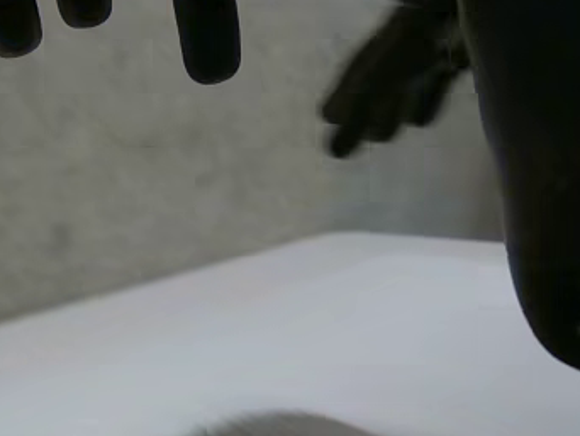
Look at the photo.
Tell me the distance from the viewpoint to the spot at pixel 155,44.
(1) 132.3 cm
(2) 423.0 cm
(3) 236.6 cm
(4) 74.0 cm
4
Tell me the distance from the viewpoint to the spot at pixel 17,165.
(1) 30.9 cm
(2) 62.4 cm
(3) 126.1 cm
2
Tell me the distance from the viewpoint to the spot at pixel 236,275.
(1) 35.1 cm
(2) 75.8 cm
2
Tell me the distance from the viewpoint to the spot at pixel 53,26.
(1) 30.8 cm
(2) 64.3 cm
2
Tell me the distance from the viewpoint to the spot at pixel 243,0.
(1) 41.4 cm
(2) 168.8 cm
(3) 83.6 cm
3
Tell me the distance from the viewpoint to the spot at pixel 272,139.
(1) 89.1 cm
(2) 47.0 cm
1
